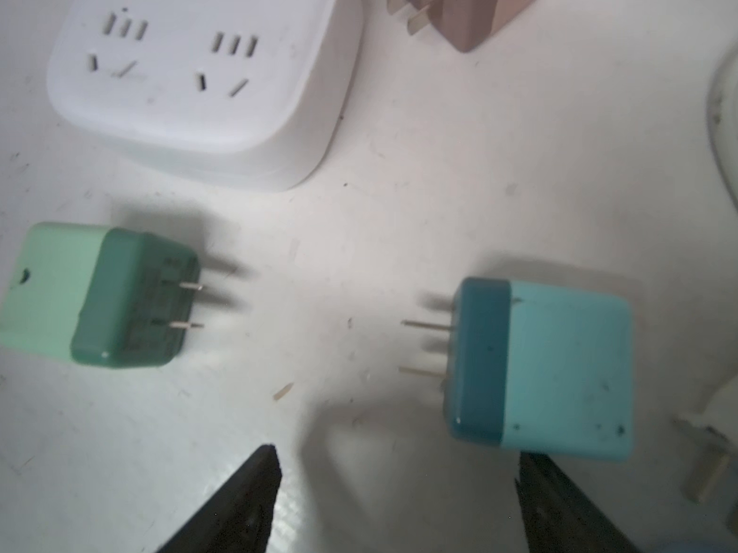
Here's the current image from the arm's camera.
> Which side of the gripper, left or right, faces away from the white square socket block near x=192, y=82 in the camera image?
Right
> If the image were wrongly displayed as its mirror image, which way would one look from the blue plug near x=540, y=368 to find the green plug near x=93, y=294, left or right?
Right
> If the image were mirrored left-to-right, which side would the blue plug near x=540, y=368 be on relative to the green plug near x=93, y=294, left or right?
Left
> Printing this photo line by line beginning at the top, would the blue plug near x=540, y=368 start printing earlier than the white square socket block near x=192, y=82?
No
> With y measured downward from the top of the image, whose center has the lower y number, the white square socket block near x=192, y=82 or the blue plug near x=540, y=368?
The white square socket block
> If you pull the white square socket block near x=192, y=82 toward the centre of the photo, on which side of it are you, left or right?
Right
